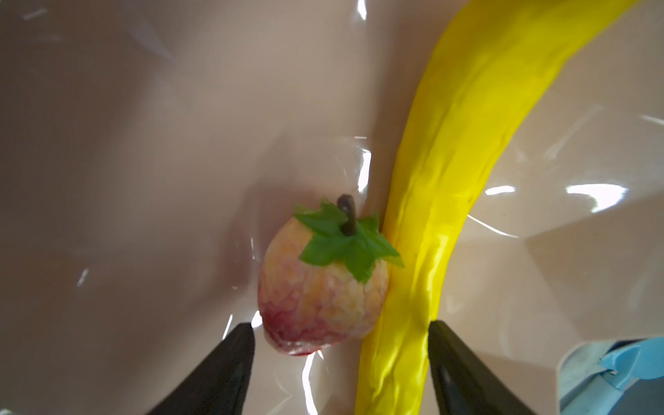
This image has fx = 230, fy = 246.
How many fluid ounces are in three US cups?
24 fluid ounces
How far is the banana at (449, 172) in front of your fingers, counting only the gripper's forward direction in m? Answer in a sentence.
Projected onto the approach axis, the distance from the fingertips to the banana at (449, 172) comes to 0.013 m.
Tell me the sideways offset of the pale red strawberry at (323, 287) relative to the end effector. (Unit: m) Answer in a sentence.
The left-right offset of the pale red strawberry at (323, 287) with respect to the end effector is 0.004 m left.
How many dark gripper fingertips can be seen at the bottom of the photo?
Two
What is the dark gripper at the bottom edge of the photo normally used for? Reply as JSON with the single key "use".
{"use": "grasping and holding objects"}
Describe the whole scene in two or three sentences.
A small, round, pinkish fruit-like object with green leaves and a dark stem lies on a shiny beige surface, next to a long, curved yellow object. Dark gripper fingertips reach in from the bottom edge. Part of something light blue shows in the lower right corner.
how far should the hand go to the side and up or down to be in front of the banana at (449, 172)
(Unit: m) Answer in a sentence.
To face the banana at (449, 172) head-on, the hand should translate 0.039 m right and 0.062 m up.
